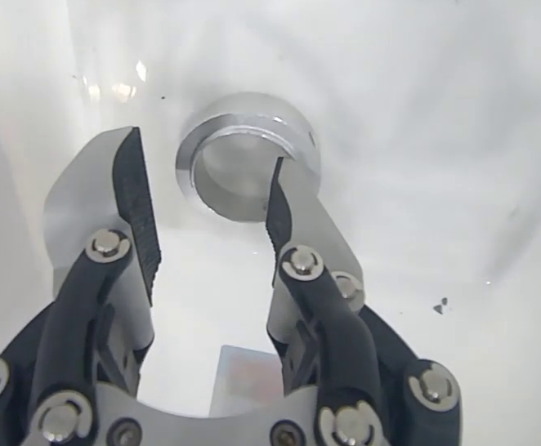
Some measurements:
the spot at pixel <368, 76>/the spot at pixel <163, 287> farther from lens - The spot at pixel <163, 287>
range the spot at pixel <501, 312> to the spot at pixel <439, 231> - 56 mm
greater camera distance (the spot at pixel <451, 168>, the spot at pixel <501, 312>) - The spot at pixel <501, 312>
the spot at pixel <439, 231> observed depth - 169 mm
